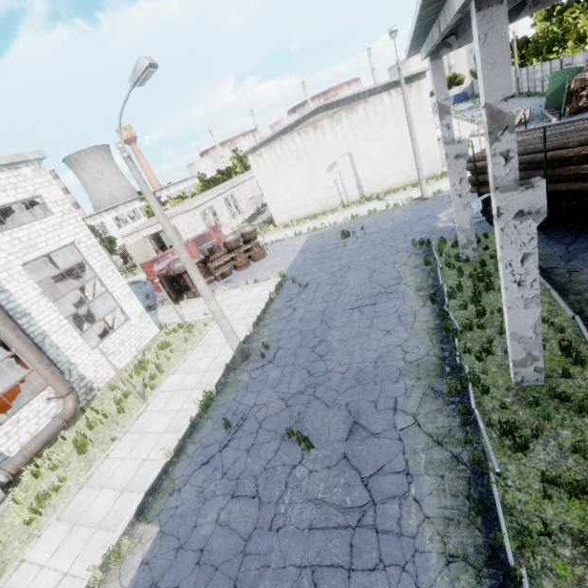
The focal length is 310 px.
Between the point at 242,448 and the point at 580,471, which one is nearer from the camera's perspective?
the point at 580,471

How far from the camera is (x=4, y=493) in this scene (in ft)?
38.0

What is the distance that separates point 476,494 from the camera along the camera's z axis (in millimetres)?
5918

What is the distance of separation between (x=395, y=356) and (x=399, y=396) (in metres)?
1.65

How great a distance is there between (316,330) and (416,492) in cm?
726

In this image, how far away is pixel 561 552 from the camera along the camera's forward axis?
4853mm

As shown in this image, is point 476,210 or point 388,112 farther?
point 388,112

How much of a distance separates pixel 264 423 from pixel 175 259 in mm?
16751

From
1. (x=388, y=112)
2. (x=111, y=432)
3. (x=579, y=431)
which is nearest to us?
(x=579, y=431)

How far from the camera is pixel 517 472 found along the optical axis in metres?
5.98

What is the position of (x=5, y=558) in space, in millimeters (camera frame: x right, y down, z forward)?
(-8346, 7644, 8937)

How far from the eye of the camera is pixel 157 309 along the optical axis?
24.0 m

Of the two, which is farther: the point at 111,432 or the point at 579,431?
the point at 111,432

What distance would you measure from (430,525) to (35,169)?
20.9m

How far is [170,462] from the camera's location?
31.8 feet

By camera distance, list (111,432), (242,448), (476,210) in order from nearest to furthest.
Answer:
(242,448), (111,432), (476,210)

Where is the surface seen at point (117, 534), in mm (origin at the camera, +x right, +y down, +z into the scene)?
(-4613, 6277, 8076)

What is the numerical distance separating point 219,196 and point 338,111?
2089 centimetres

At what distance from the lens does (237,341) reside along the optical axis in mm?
12639

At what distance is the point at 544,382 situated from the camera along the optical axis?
730 centimetres

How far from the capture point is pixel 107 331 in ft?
69.1

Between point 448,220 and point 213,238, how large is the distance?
19.9 metres

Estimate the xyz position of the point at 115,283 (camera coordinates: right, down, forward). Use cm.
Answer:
(-1039, -61, 1779)
